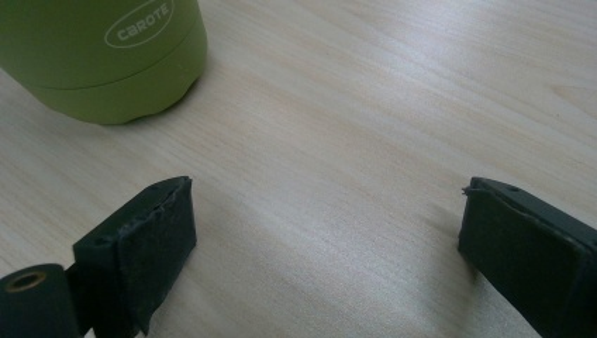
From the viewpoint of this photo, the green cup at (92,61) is 4 inches away.
